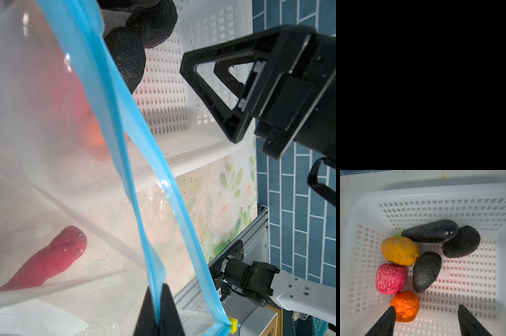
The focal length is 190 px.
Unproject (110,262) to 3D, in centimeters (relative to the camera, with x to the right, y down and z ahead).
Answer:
(-9.0, 13.5, 27.3)

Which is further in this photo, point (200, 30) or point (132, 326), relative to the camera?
point (200, 30)

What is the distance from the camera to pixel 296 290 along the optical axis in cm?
36.4

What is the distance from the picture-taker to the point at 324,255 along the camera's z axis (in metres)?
0.642

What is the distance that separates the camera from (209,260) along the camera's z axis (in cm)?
49.4

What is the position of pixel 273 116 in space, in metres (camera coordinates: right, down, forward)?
(0.063, -0.028, 0.120)

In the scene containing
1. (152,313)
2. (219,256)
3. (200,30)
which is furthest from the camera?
(219,256)

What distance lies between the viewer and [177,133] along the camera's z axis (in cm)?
38.5

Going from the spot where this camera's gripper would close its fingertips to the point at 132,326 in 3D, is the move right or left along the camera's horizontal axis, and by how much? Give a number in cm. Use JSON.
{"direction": "left", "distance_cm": 5.4}

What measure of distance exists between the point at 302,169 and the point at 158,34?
0.603 m

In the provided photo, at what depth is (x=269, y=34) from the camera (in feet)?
0.378

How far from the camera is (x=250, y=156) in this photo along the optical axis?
2.037ft

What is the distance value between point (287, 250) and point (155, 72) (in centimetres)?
76.4

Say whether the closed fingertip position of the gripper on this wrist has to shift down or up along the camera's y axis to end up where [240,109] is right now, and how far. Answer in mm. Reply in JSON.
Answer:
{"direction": "up", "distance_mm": 95}

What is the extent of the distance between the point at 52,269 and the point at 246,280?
0.444 meters

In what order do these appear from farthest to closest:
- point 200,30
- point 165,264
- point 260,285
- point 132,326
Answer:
point 260,285, point 165,264, point 200,30, point 132,326

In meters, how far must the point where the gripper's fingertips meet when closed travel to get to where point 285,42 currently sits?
0.141

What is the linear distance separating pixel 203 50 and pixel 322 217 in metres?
0.715

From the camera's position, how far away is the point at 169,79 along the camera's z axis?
1.195ft

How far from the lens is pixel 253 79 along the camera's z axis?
4.98 inches

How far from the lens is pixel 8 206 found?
19.2 cm

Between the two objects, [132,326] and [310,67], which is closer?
[310,67]

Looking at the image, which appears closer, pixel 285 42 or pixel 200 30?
pixel 285 42

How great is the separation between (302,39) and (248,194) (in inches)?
22.87

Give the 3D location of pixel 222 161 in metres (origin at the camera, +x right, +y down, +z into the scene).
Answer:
(0.139, -0.014, 0.507)

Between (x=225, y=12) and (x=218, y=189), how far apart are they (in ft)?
1.109

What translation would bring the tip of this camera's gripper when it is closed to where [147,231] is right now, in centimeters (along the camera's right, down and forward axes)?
(-3.3, 5.4, 25.3)
